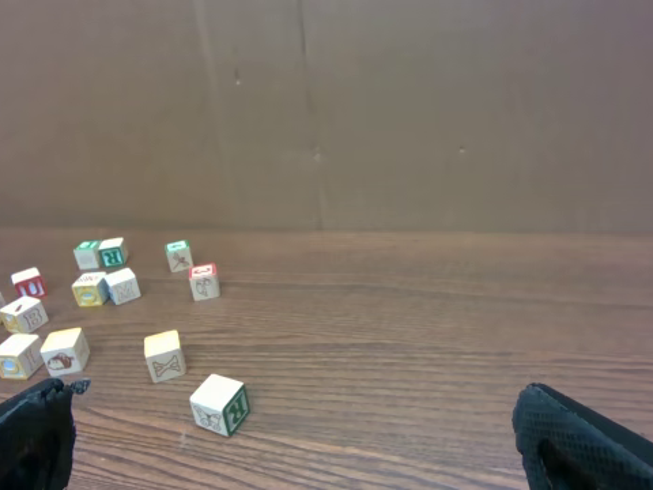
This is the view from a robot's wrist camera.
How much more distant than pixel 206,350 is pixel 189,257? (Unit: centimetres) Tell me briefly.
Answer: It's 15.4 centimetres deeper.
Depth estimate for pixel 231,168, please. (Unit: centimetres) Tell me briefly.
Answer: I'd estimate 65.9 centimetres.
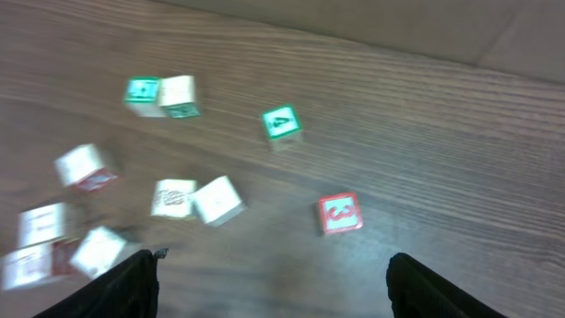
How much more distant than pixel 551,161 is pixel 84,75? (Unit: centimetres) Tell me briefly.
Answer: It's 8.1 centimetres deeper.
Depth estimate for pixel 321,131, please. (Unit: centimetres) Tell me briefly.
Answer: I'd estimate 29.5 centimetres.
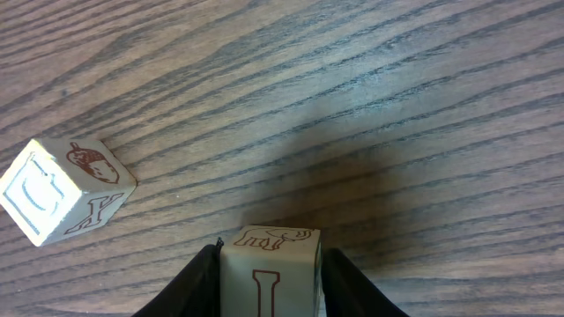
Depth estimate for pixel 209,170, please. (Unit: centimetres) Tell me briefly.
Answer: I'd estimate 12.2 centimetres.
